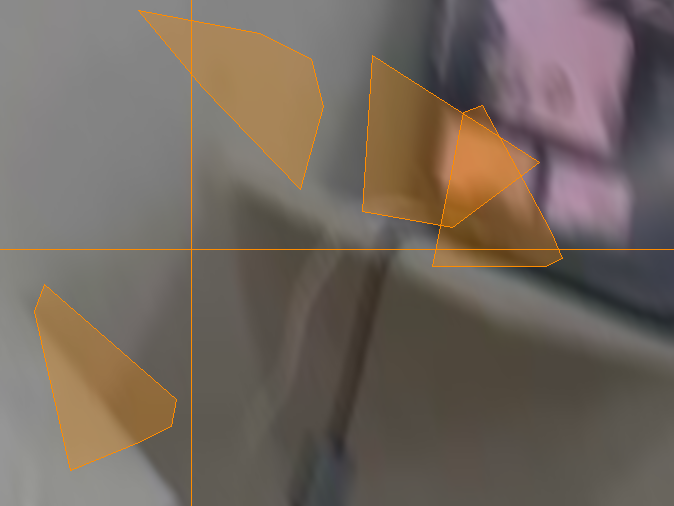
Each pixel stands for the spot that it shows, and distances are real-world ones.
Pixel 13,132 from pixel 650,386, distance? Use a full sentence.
From pixel 13,132 to pixel 650,386 it is 70.3 cm.
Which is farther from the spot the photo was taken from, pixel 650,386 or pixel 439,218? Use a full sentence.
For pixel 650,386 versus pixel 439,218, the deeper object is pixel 650,386.
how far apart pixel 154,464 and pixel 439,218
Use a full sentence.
Measured in 3D, the distance from pixel 154,464 to pixel 439,218 is 33.1 cm.
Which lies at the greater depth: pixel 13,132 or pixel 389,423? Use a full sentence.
Of pixel 13,132 and pixel 389,423, the one sitting further away is pixel 389,423.
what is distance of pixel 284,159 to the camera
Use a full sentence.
Pixel 284,159 appears at a camera distance of 89.6 cm.
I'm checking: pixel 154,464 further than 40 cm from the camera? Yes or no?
Yes
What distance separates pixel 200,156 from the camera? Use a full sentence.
From where the picture was taken, pixel 200,156 is about 85.4 cm away.
